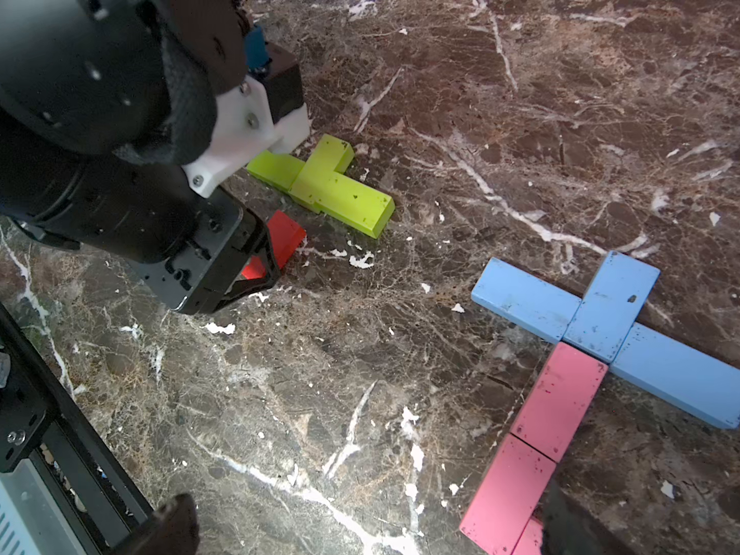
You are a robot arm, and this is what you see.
(1) alignment move for the lime green block at (274, 168)? (Unit: mm)
Solution: 86 millimetres left; 59 millimetres up
(2) Straight-line distance, gripper fingertips to the pink block at (550, 417)? (Unit: mm)
Solution: around 151 millimetres
(3) aim check on the red block at (288, 234), tolerance 30 millimetres
Solution: no
(4) Robot, how far forward along the approach axis is the lime green block at (274, 168) from your fingertips? (Unit: mm)
Solution: around 271 millimetres
(5) Please estimate how far the red block at (288, 234) lies ahead of the gripper tips along its pointing axis. (Unit: mm)
Solution: around 224 millimetres
